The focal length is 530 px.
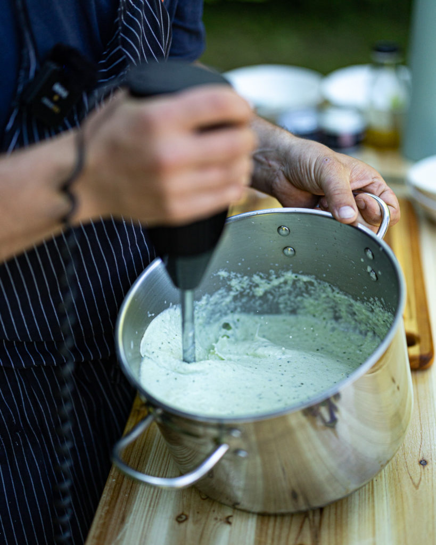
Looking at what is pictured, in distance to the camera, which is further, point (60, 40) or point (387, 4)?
point (387, 4)

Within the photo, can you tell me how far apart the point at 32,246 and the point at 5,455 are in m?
0.34

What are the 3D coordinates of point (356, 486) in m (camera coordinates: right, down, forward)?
(0.16, 0.25, 0.61)

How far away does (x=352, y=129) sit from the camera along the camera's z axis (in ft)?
4.81

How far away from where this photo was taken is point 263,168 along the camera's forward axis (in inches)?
36.4

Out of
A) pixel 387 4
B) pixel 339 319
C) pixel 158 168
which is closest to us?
pixel 158 168

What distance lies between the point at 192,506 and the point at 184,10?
2.57 feet

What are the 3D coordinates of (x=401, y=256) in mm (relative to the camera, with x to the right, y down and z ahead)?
(387, -34, 1123)

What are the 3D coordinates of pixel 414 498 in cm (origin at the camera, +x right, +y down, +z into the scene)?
(24, 28, 65)

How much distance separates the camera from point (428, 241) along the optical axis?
1189 mm

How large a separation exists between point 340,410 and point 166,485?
18cm

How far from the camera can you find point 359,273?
0.74m

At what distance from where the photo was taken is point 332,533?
618 millimetres

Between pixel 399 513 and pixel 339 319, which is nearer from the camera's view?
pixel 399 513

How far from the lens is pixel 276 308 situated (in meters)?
0.87

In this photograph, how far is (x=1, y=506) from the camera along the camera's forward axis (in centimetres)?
81

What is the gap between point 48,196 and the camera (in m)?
0.48

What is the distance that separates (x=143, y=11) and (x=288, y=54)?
226 centimetres

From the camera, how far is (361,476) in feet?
1.96

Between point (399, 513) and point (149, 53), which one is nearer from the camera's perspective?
point (399, 513)

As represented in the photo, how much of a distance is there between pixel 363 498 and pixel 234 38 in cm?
273

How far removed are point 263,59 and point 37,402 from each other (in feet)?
8.17

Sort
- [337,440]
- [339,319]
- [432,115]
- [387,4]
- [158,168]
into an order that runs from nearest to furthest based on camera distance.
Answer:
[158,168] → [337,440] → [339,319] → [432,115] → [387,4]
